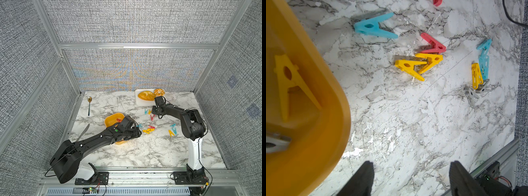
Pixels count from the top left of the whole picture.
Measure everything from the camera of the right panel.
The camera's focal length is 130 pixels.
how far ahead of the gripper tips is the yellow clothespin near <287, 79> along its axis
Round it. 0.05 m or so.
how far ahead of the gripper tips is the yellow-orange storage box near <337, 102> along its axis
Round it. 0.02 m or so.
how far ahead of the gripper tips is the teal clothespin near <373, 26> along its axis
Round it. 0.11 m or so.
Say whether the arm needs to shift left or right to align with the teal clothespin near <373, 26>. Easy: left.
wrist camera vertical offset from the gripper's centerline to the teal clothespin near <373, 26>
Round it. Estimate: 0.08 m up.
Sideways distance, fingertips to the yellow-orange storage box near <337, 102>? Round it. Looks like 0.05 m left.
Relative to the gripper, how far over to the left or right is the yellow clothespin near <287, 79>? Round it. For the yellow clothespin near <287, 79>: 0.11 m left.
